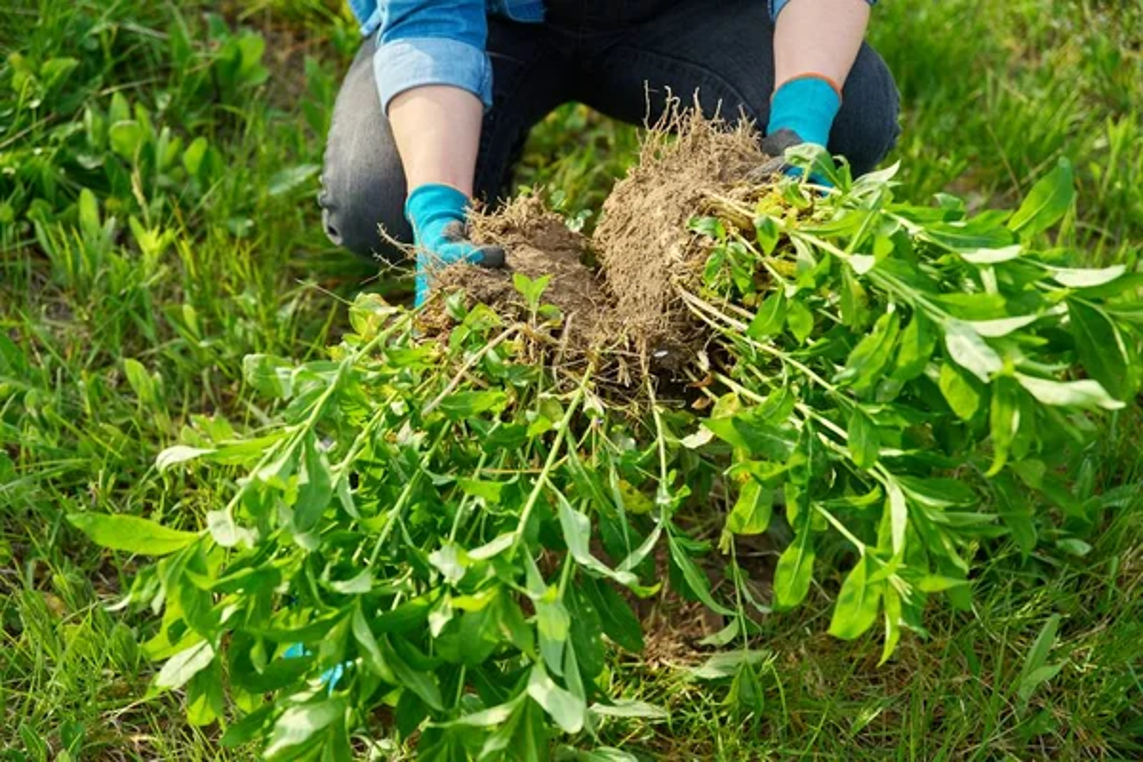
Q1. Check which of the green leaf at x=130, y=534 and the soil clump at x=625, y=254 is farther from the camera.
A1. The soil clump.

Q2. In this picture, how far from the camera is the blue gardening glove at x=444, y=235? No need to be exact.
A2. 180 cm.

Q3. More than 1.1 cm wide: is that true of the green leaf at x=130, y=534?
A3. Yes.

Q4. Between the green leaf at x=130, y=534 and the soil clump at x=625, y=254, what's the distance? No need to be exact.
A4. 52 cm.

